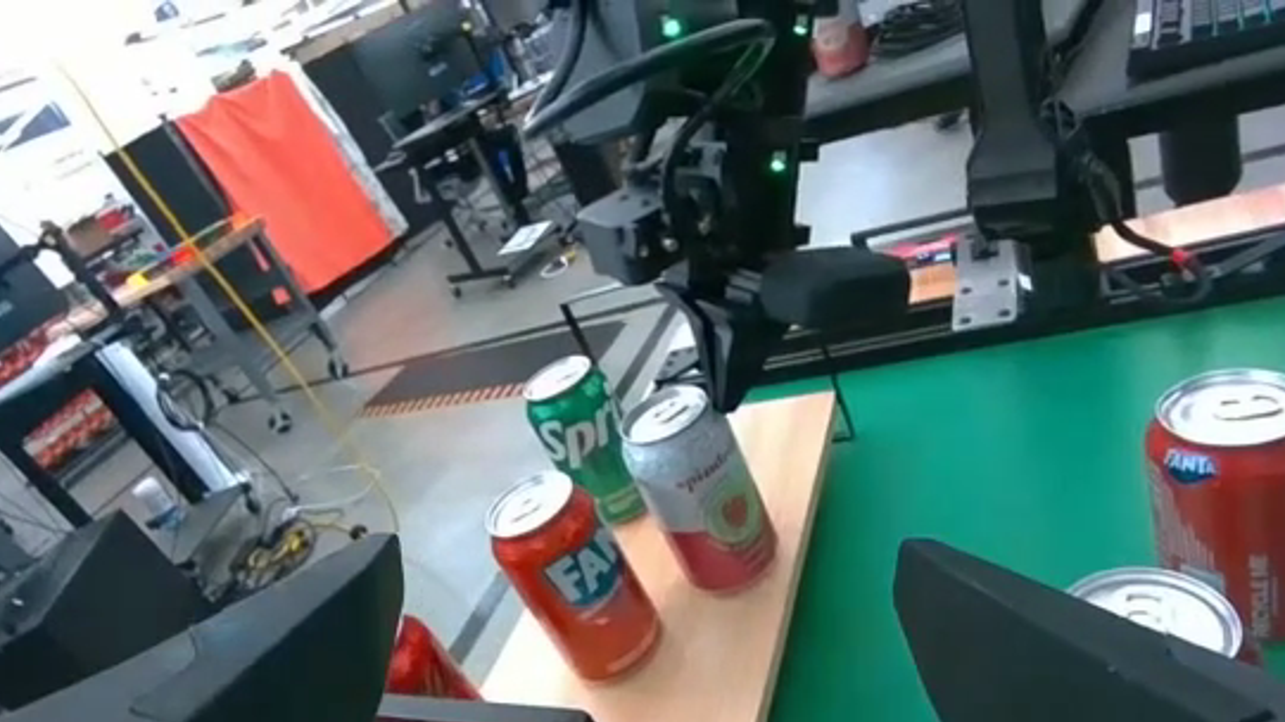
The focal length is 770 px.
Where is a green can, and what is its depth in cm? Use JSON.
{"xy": [571, 407], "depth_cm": 54.0}
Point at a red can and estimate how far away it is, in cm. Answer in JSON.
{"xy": [1243, 435], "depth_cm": 31.5}
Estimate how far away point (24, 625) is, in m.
1.97
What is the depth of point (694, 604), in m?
0.49
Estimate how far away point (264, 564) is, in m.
2.90
